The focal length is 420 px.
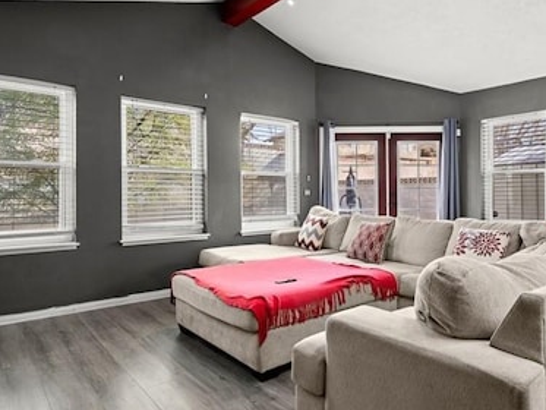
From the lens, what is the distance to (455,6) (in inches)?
154

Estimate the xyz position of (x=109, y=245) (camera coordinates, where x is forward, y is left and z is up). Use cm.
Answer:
(455, 158, -40)

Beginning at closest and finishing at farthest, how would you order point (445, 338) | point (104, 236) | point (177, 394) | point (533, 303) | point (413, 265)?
1. point (533, 303)
2. point (445, 338)
3. point (177, 394)
4. point (413, 265)
5. point (104, 236)

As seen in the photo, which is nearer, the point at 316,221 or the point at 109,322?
the point at 109,322

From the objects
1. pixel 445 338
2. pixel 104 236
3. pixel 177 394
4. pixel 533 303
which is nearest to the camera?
pixel 533 303

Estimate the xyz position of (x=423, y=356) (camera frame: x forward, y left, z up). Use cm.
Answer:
(126, -48, -48)

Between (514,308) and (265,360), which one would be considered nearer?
(514,308)

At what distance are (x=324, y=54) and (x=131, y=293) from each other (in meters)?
3.92

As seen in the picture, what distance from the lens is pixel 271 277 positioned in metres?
3.19

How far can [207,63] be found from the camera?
5104mm

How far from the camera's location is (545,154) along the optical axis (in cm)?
527

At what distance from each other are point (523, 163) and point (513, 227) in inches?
119

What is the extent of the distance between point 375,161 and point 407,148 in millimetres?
565

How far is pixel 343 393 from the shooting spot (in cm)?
159

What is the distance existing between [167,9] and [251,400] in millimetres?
4194

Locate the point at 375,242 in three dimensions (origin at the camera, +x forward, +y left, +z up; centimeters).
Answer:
(396, -102, -37)

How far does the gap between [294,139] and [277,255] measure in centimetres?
213

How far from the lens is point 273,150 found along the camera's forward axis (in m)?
5.82

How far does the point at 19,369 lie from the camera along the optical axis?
9.95 ft

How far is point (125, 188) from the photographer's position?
4689mm

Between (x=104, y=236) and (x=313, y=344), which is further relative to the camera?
(x=104, y=236)

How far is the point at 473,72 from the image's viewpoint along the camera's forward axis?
5394mm

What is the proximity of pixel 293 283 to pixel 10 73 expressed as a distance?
3.12 metres
